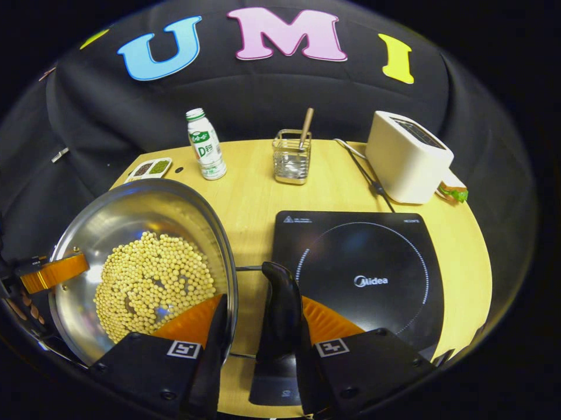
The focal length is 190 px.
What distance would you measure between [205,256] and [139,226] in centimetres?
11.4

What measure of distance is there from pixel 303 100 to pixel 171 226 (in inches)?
27.39

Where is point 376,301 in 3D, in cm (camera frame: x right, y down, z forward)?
(13.9, 14.1, 20.6)

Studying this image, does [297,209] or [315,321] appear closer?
[315,321]

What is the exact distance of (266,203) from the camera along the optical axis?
418 millimetres

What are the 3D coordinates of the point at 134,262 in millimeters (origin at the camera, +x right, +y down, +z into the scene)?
(-187, 77, 180)

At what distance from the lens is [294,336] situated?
3.34 inches

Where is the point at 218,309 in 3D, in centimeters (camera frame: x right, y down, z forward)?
(-3.8, 7.3, 10.0)

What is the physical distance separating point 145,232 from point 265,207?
25.6 cm

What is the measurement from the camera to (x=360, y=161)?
51.2 cm

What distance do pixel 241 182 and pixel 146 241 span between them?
317 mm

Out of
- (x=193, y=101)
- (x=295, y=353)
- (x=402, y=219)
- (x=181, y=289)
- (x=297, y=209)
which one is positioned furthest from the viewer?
(x=193, y=101)

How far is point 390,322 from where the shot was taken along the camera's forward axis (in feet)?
0.585

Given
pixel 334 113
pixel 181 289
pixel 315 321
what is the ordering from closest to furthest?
1. pixel 315 321
2. pixel 181 289
3. pixel 334 113

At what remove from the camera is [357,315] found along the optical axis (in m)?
0.195

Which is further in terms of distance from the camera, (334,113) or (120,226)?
(334,113)

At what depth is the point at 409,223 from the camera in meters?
0.294

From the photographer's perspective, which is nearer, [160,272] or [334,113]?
[160,272]

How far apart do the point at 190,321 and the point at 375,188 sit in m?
0.450

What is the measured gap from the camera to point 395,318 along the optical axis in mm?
183

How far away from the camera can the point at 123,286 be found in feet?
0.514

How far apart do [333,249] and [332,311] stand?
0.570 feet

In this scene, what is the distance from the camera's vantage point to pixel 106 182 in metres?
0.637
